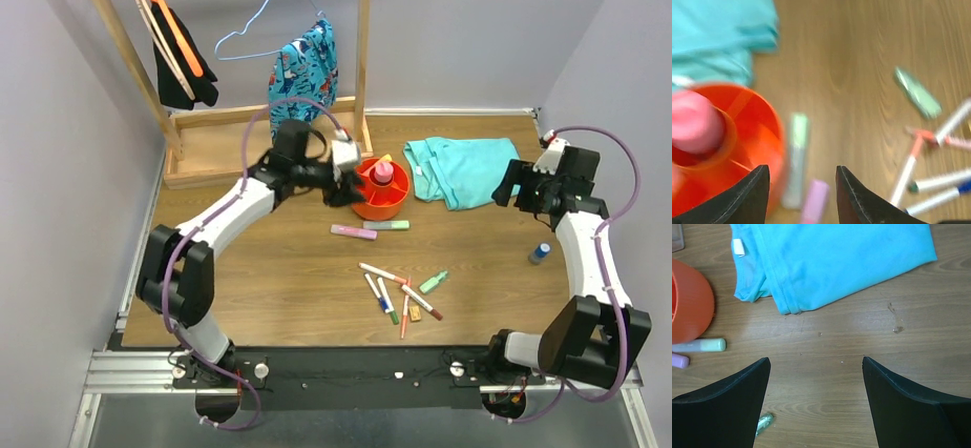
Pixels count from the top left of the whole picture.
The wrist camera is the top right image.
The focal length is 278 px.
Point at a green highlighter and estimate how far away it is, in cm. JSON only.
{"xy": [796, 157], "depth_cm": 33.8}
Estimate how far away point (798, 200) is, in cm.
32.5
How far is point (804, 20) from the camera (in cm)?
44.3
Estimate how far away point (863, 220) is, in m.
0.08
